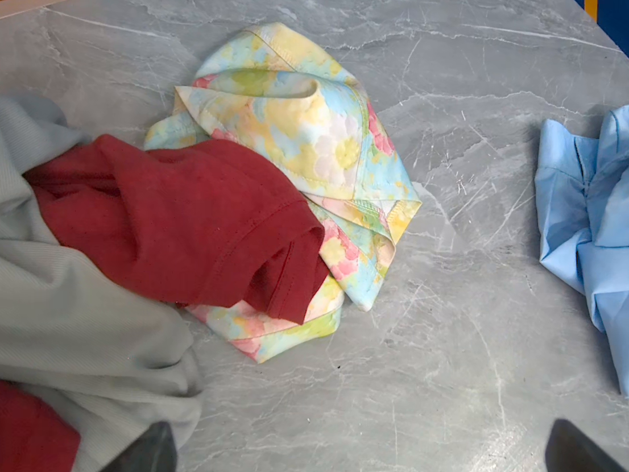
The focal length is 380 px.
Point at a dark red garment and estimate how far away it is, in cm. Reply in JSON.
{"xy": [186, 221], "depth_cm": 20.8}
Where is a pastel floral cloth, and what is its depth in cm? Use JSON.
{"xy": [302, 115], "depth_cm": 25.0}
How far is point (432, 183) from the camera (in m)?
0.381
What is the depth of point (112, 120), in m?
0.337
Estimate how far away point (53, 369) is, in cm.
18.7
